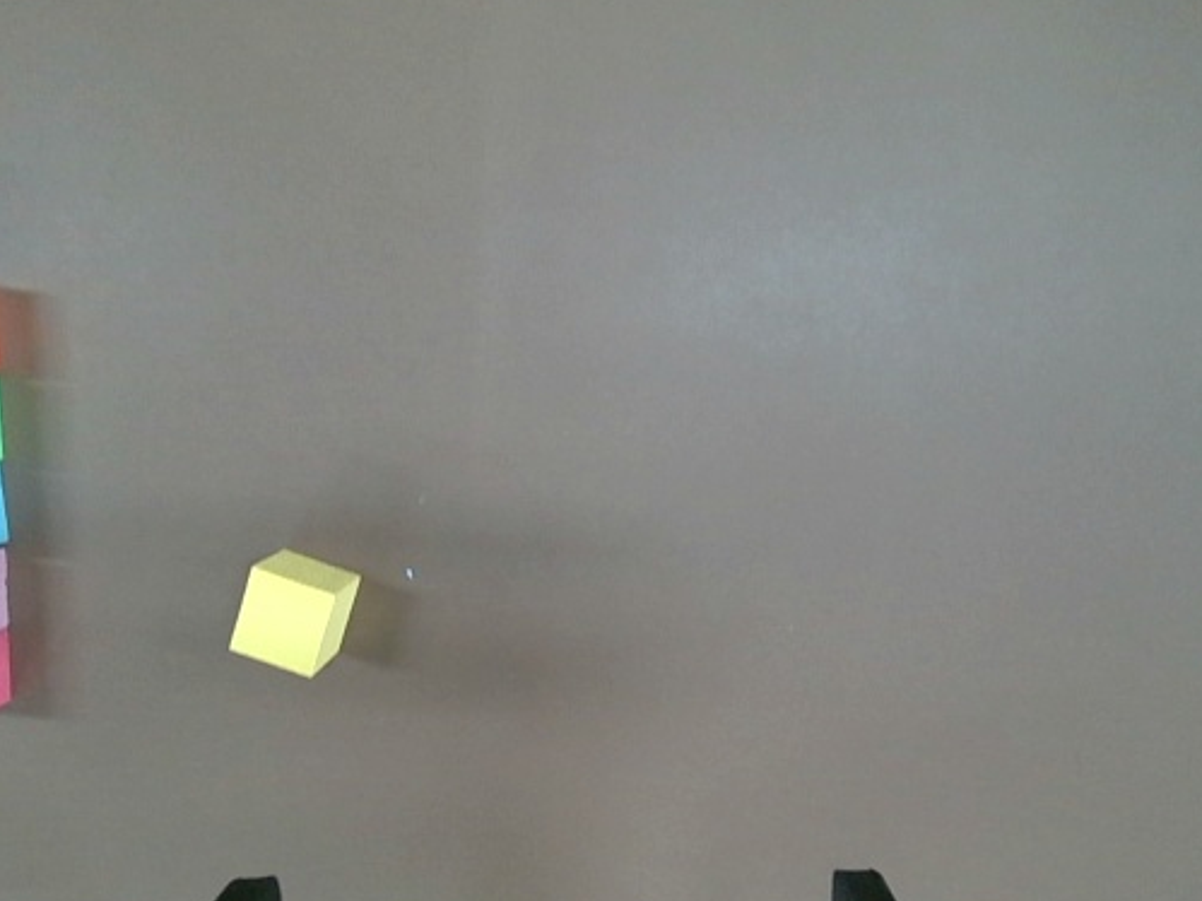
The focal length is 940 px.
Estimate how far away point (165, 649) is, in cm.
70.1
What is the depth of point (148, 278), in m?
0.647
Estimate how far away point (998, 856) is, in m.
0.708
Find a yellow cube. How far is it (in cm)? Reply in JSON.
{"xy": [295, 608], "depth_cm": 62.6}
